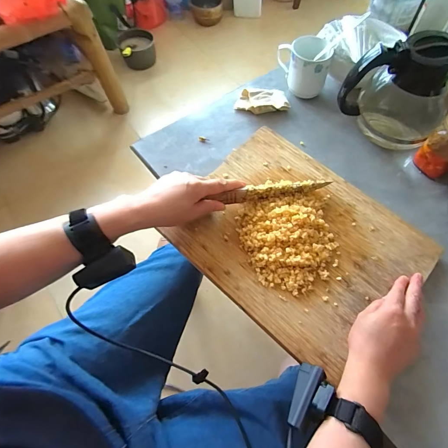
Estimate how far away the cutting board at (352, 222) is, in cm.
44.6
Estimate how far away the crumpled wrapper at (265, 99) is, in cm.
59.7
